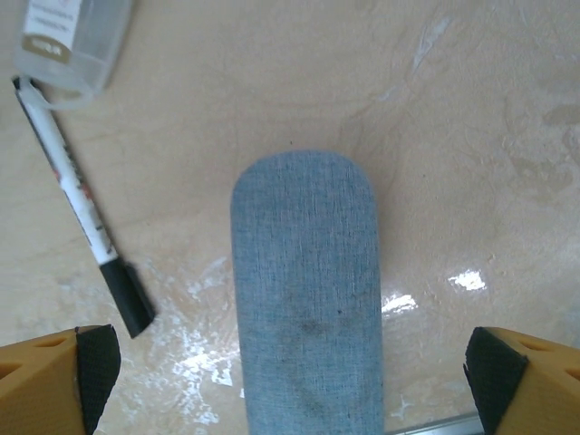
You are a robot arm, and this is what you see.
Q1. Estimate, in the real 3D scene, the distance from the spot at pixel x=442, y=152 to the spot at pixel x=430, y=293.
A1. 6.5 cm.

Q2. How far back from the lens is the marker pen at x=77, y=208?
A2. 17.8 cm.

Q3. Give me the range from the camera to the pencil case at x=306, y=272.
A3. 13.9 cm.

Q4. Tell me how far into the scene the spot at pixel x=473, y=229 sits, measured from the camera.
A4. 16.0 cm.

